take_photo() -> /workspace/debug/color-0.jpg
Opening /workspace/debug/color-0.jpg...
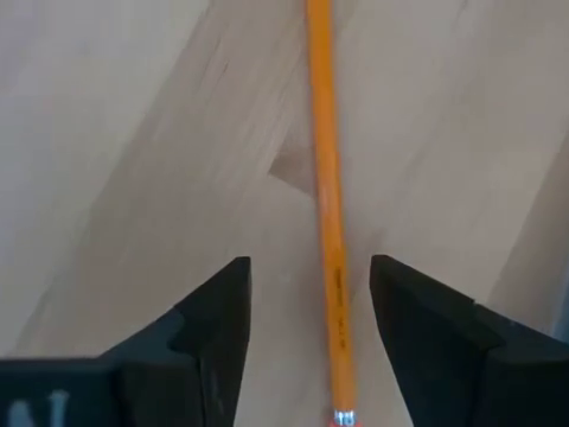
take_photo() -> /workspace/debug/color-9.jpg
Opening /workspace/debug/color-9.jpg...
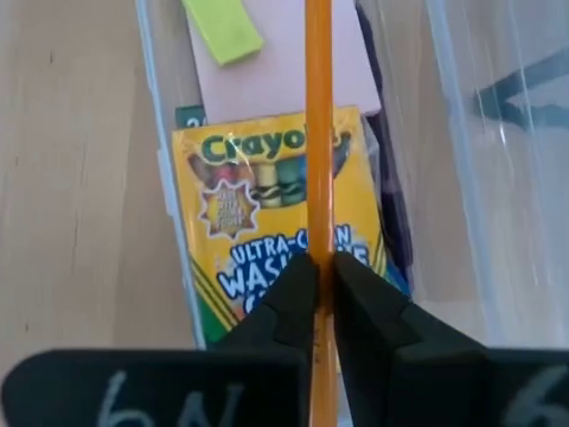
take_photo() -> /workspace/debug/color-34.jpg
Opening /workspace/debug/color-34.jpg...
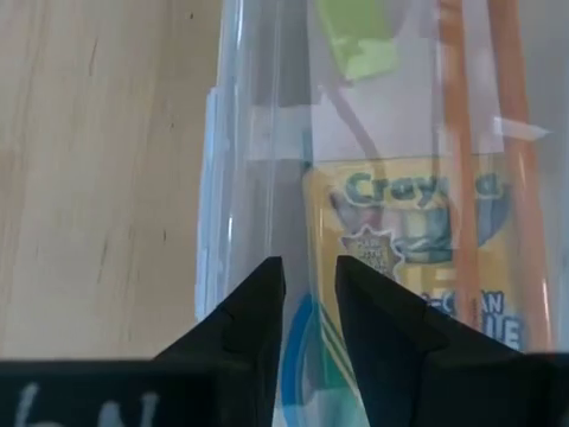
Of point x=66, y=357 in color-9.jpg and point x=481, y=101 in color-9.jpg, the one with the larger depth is point x=481, y=101 in color-9.jpg.
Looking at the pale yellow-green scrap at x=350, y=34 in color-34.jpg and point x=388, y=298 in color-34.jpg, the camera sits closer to point x=388, y=298 in color-34.jpg.
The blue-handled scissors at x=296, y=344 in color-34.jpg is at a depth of 15 cm.
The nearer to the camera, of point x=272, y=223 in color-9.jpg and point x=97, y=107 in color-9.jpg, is point x=272, y=223 in color-9.jpg.
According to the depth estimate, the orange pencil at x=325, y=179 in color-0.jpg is 13 cm from the camera.
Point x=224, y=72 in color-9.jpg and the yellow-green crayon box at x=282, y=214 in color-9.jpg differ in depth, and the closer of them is the yellow-green crayon box at x=282, y=214 in color-9.jpg.
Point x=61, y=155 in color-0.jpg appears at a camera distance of 13 cm.
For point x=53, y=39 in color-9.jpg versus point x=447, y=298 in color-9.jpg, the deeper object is point x=447, y=298 in color-9.jpg.
